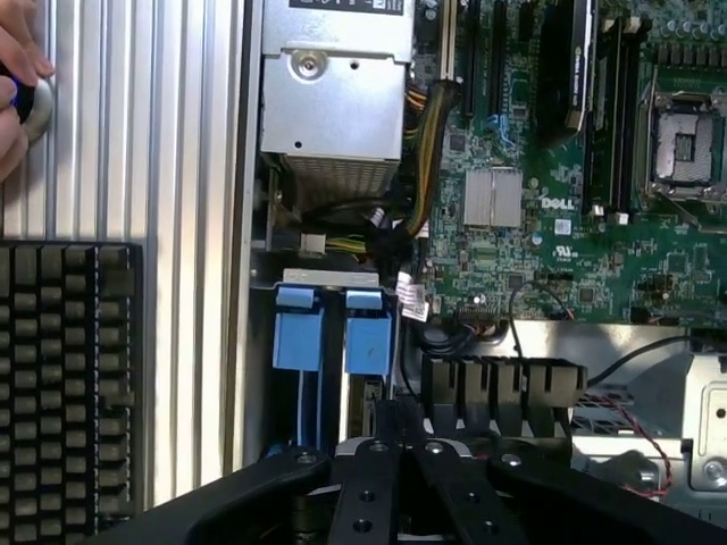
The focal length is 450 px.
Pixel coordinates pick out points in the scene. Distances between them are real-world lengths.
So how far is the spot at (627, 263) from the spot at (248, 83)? 31.8 cm
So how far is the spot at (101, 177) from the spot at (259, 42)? 23.8 cm
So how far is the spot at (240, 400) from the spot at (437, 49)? 29.1 cm
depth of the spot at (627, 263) 35.7 cm
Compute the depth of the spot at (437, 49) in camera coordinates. 33.9 cm
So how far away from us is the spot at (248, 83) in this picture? 19.2 cm
